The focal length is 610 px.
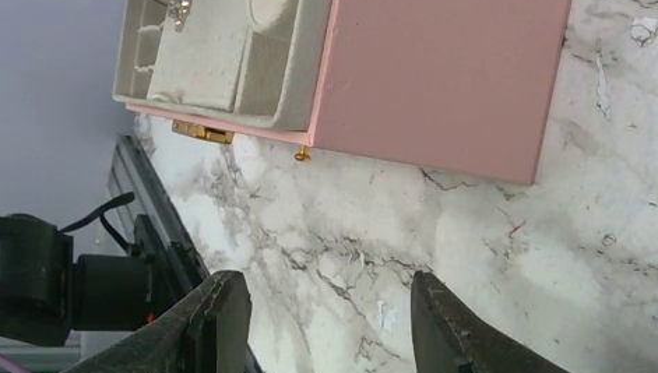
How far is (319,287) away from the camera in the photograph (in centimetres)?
29.0

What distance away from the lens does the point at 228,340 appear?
12.4cm

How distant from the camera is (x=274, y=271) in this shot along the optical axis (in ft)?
1.098

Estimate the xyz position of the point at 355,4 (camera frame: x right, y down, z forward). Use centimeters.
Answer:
(0.6, -4.3, 14.3)

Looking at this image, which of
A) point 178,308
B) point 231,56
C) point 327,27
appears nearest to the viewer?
point 178,308

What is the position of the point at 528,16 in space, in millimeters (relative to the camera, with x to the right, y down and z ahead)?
(57, -48, 172)

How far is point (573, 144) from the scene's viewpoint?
0.567 ft

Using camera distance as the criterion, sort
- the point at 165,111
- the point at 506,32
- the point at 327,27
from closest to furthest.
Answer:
the point at 327,27 → the point at 506,32 → the point at 165,111

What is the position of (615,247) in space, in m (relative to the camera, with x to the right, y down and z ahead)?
(0.076, 0.016, 0.157)

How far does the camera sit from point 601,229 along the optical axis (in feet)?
0.529

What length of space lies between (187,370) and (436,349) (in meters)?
0.040

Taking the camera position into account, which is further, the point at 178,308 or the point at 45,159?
the point at 45,159

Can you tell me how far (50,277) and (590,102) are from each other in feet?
1.320

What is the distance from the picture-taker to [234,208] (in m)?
0.396

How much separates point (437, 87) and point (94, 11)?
0.614 m

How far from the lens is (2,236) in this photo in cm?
44.2

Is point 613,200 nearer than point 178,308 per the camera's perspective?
No

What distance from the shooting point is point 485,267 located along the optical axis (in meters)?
0.197

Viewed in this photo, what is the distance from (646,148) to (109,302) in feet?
1.401

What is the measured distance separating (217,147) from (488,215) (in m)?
0.276

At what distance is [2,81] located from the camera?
2.187ft

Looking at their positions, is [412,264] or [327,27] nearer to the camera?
[327,27]

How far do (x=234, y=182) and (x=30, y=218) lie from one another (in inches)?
6.90
